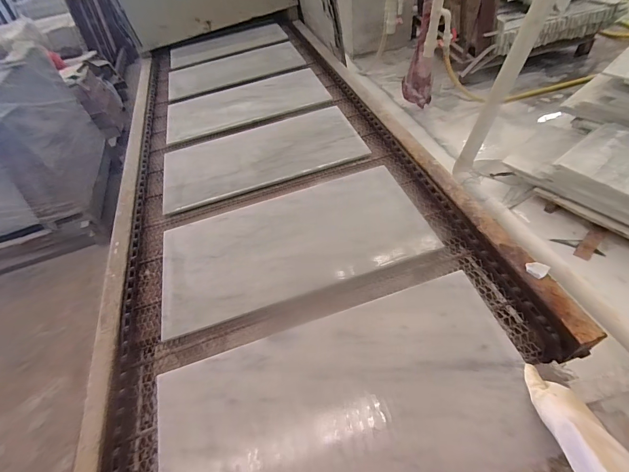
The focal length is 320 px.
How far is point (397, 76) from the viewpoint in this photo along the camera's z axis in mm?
2436

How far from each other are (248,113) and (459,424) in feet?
3.332

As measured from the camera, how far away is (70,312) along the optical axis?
5.157ft

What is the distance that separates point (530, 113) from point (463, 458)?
2.277m

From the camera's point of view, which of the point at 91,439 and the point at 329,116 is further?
the point at 329,116

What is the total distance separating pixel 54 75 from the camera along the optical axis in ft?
5.089

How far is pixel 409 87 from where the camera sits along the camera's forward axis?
6.728 feet

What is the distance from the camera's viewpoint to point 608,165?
1.364 meters

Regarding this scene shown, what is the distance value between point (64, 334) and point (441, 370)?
1.731 metres

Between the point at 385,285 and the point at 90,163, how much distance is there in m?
1.782

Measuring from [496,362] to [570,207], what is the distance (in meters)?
1.298

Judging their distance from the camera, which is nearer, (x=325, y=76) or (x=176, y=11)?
(x=325, y=76)

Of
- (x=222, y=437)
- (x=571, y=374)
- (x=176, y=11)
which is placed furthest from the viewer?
(x=176, y=11)

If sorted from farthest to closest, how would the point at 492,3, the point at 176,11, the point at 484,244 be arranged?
the point at 492,3 > the point at 176,11 > the point at 484,244

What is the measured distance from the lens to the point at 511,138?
6.093ft

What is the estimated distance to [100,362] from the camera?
24.30 inches

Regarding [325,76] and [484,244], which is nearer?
[484,244]

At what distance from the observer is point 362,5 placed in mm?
2320

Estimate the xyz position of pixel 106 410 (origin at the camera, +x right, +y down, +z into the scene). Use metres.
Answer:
(-0.371, 0.311, 0.569)

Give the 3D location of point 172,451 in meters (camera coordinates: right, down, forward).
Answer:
(-0.225, 0.342, 0.506)

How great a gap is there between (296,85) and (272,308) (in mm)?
888

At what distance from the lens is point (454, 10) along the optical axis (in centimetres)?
224.7

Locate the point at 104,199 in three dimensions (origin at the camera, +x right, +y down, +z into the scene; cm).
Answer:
(-118.3, -20.9, 180.4)
